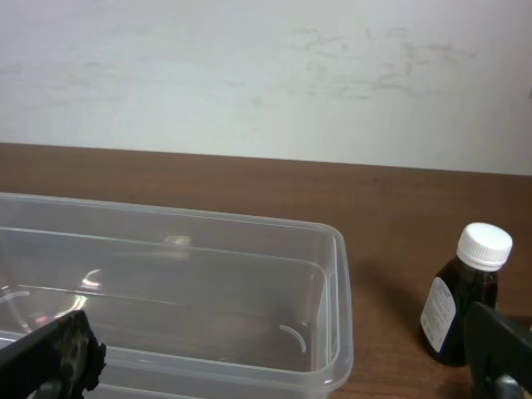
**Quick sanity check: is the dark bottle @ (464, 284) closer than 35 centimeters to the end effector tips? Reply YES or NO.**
YES

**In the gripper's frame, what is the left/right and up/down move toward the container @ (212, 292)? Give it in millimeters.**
46 millimeters left and 132 millimeters down

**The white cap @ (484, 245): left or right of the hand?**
Right

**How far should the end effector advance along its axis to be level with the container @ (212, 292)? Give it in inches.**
7.0 inches

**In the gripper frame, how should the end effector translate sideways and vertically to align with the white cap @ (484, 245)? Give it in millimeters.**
143 millimeters right and 53 millimeters down

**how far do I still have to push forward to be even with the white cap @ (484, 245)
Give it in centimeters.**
12.8 centimeters

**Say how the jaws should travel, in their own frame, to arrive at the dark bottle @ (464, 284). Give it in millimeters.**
140 millimeters right, 87 millimeters down and 131 millimeters forward

